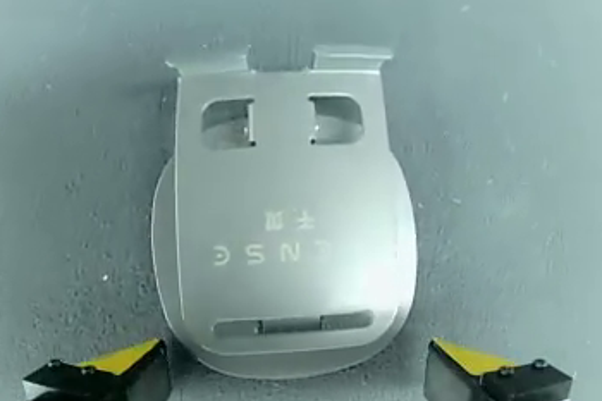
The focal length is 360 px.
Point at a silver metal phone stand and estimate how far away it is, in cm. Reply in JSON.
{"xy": [286, 236], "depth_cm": 9.5}
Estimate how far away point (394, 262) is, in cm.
9.7
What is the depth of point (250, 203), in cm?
9.5
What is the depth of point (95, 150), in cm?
11.2
